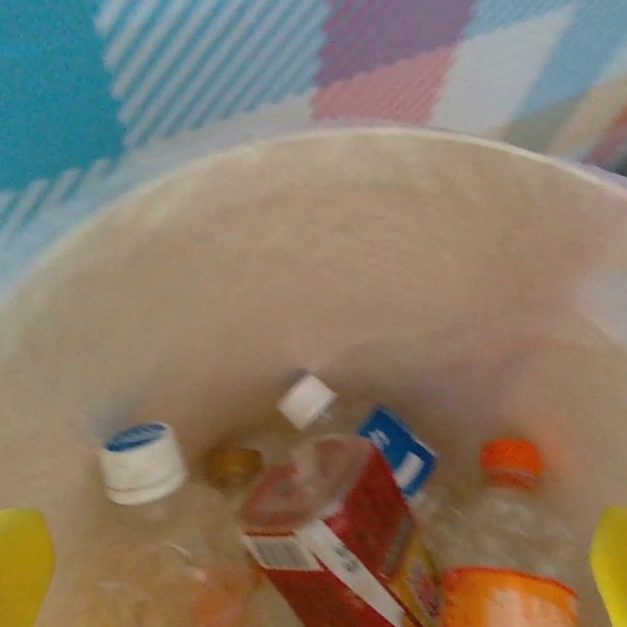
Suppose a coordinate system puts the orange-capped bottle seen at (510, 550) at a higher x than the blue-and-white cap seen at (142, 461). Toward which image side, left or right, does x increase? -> right
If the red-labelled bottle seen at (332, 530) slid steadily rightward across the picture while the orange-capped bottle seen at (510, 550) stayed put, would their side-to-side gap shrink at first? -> yes
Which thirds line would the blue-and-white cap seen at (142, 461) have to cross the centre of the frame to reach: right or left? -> right
